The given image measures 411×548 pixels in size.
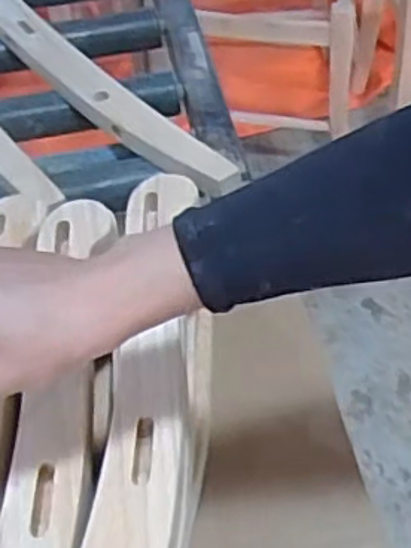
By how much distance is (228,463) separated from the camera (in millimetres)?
683

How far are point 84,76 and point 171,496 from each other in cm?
63.4

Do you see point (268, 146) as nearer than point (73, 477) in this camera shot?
No

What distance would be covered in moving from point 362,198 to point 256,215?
0.049 metres

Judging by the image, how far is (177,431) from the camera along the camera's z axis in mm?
503

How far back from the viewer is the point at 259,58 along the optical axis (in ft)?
6.857

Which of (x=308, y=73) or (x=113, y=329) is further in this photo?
(x=308, y=73)

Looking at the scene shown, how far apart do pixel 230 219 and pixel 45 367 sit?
0.109 metres

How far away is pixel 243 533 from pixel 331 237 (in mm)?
350

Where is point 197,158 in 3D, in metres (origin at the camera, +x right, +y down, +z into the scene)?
(-0.009, -0.122, 0.883)

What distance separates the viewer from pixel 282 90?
207.3 cm

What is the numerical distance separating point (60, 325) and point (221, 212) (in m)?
0.090

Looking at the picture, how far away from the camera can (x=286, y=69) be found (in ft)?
6.912

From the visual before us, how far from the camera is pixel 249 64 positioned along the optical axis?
2.100m

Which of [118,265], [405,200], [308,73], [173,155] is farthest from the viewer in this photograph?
[308,73]

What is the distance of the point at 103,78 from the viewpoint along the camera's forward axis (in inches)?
38.77

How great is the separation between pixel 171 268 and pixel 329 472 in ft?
1.141

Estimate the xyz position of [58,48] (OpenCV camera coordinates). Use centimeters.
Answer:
(-17.9, -27.6, 102.5)

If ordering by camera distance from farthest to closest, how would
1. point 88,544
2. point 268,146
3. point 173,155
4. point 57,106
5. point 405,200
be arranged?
point 268,146, point 57,106, point 173,155, point 88,544, point 405,200

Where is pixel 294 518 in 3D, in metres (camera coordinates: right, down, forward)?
(0.068, 0.188, 0.659)

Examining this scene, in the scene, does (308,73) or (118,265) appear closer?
(118,265)

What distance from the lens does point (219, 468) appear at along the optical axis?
2.232 ft

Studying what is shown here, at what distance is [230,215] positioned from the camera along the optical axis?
391 mm
